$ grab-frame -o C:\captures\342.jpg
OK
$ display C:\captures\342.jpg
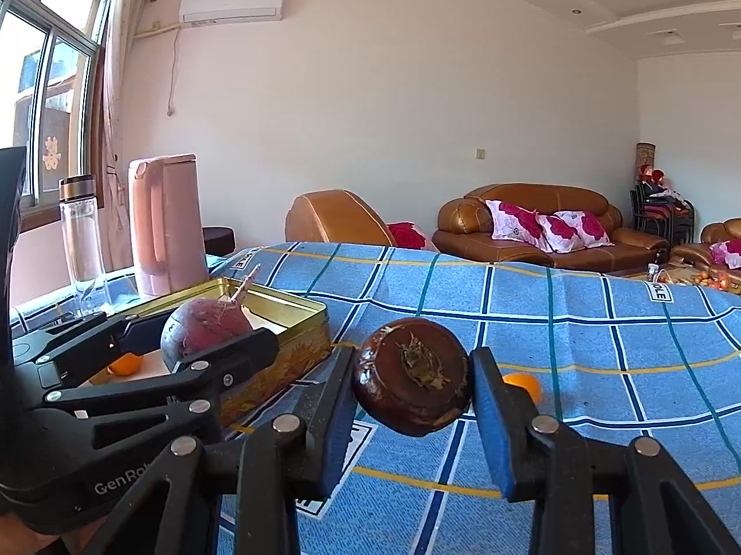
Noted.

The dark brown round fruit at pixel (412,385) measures 0.038 m across.
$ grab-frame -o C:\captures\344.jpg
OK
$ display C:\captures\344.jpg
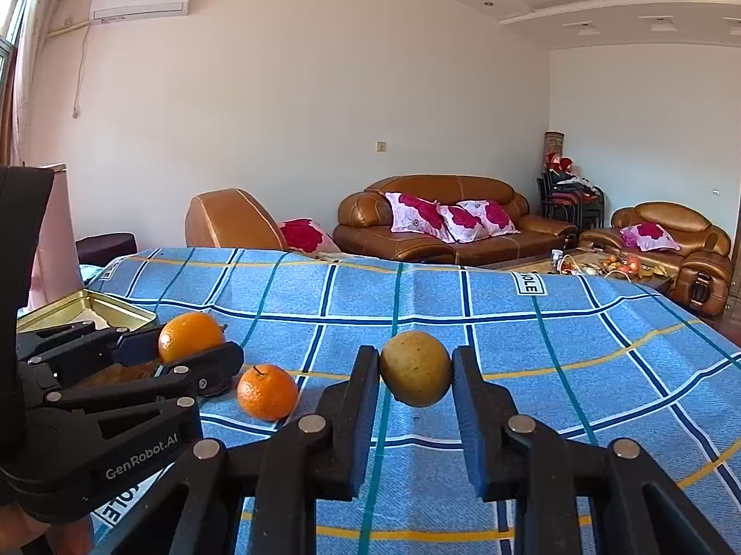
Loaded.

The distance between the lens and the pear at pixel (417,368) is 0.110 m.
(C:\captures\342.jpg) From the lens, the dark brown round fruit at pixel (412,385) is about 0.101 m away.
